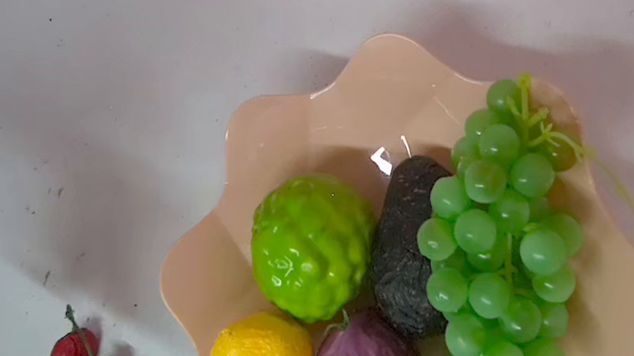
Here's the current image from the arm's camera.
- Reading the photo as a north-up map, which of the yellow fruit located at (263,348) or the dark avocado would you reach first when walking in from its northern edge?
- The dark avocado.
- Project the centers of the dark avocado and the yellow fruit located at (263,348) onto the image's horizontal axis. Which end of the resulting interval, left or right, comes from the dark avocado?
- Right.
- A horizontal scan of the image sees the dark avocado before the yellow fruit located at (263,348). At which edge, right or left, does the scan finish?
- Left.
